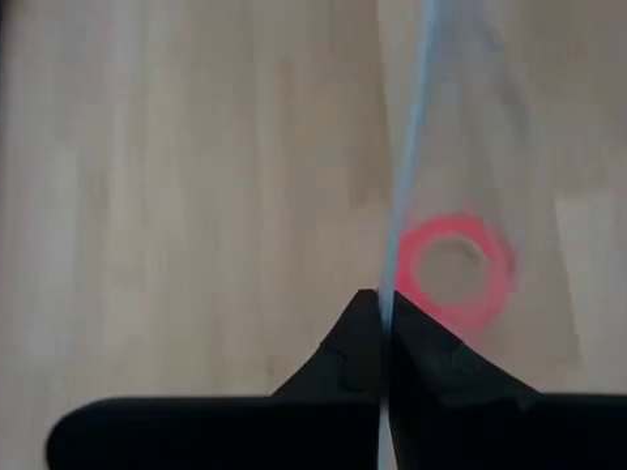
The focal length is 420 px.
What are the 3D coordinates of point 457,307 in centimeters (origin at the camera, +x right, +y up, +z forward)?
(12.3, -6.2, 35.1)

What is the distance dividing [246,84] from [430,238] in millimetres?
257

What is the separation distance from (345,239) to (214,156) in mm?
170

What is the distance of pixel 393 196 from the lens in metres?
0.39

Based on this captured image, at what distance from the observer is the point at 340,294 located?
0.38 m

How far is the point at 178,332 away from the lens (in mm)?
424

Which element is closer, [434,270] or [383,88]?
[434,270]

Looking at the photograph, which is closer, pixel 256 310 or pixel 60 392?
pixel 256 310

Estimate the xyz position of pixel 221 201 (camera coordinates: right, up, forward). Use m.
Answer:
(-0.093, 0.034, 0.440)

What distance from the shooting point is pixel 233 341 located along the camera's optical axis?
40.5 centimetres

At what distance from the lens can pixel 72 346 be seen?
45.7cm

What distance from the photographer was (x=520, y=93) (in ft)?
1.22

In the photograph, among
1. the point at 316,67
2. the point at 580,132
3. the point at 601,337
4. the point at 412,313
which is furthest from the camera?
the point at 316,67

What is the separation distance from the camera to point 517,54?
378 mm

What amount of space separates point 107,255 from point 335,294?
25.7cm

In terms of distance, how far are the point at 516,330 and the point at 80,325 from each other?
431 millimetres

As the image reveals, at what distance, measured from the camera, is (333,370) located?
0.07 meters

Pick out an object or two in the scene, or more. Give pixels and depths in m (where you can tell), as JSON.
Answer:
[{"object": "thin clear plastic bag", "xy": [422, 118]}, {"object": "bandage", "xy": [453, 266], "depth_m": 0.359}, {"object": "desk", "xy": [180, 196], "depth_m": 0.455}]
